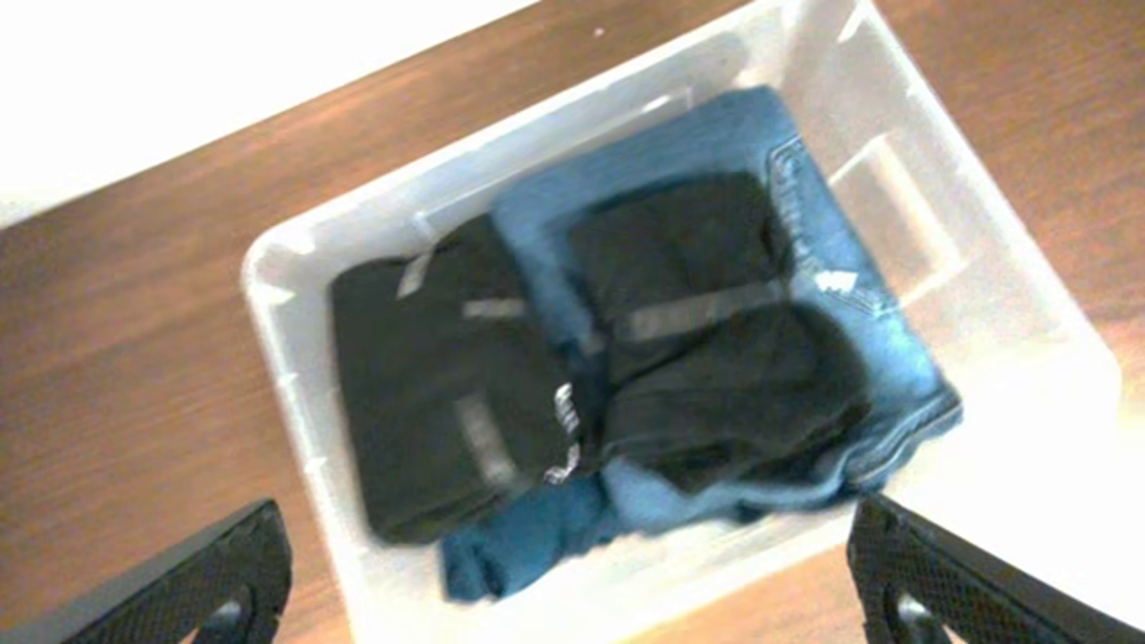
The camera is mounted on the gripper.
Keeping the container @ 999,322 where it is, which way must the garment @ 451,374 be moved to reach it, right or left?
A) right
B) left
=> A
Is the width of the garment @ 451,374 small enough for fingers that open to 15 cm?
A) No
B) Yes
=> B
